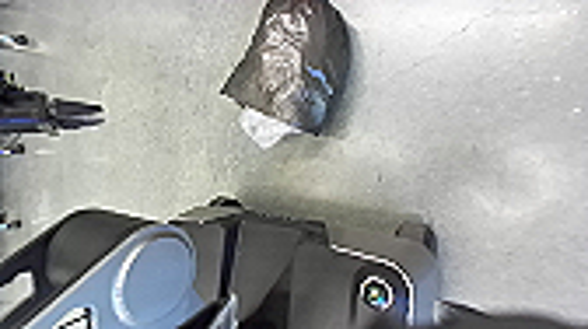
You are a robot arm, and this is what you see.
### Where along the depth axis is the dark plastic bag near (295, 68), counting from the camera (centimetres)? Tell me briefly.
About 72.9 cm from the camera.

